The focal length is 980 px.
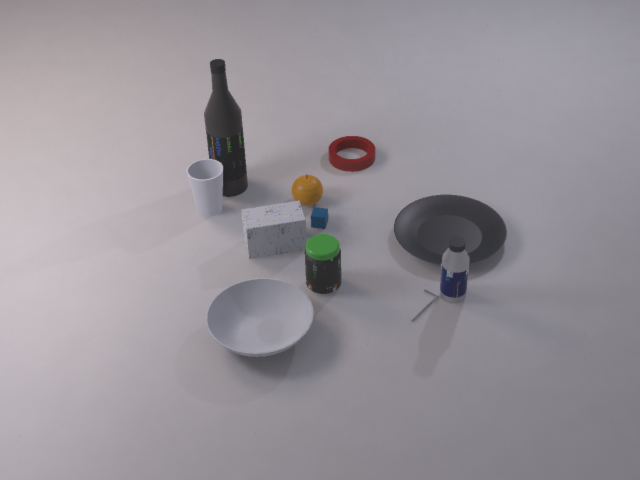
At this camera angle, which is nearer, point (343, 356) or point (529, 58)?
point (343, 356)

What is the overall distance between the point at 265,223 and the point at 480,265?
16.63 inches

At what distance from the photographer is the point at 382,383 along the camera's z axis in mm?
1664

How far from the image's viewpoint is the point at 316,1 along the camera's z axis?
2.76 meters

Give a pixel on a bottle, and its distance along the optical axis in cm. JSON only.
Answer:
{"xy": [225, 132], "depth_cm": 197.0}

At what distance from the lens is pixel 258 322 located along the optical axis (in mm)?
1778

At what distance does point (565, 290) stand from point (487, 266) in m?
0.15

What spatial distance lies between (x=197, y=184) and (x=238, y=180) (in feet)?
0.40

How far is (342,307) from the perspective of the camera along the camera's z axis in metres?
1.81

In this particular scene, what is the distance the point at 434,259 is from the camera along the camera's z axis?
1882mm

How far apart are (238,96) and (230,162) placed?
409 mm

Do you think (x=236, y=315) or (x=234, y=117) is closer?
(x=236, y=315)

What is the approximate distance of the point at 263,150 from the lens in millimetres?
2203

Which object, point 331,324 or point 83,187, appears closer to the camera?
point 331,324

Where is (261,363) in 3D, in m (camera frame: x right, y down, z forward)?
(-0.102, 0.215, 1.706)

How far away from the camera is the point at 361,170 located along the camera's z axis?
213.5 centimetres

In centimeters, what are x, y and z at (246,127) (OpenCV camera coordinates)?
(-17.1, -26.2, 227.6)

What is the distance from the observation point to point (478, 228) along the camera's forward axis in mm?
1967

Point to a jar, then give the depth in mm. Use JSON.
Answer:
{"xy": [323, 264], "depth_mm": 1782}
